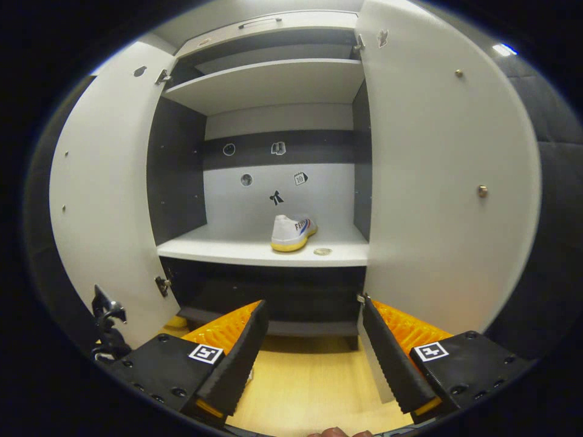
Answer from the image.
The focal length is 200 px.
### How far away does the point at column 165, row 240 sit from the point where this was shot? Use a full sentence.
The scene depth at the point at column 165, row 240 is 41.0 cm.

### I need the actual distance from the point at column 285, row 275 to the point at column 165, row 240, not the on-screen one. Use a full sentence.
The vector from the point at column 285, row 275 to the point at column 165, row 240 has a length of 37.9 cm.

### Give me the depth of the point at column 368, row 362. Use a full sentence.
The scene depth at the point at column 368, row 362 is 30.8 cm.

